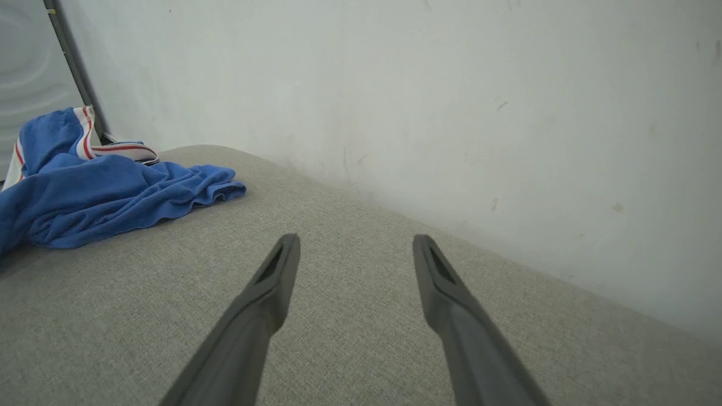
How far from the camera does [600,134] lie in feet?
0.986

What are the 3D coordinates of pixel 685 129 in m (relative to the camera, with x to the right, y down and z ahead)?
(0.292, -0.067, 0.258)

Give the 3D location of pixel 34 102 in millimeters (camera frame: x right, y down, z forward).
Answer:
(-1339, -414, 1132)

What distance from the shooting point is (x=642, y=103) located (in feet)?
0.884

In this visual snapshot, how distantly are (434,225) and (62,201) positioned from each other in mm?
451

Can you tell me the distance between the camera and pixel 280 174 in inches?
17.56

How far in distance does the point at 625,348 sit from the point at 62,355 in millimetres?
391

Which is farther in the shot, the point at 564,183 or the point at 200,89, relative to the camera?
the point at 200,89

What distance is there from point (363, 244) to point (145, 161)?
1.223ft

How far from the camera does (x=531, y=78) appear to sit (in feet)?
1.040

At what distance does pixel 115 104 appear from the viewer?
1.219 meters

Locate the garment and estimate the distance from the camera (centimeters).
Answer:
(87, 193), 28.2 centimeters

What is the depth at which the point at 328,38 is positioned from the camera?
45.0 cm

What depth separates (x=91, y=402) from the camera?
15.7 centimetres

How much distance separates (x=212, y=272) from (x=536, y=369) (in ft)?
0.824

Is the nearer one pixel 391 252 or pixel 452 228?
pixel 391 252

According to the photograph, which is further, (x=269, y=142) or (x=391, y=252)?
(x=269, y=142)

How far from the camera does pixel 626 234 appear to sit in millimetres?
323
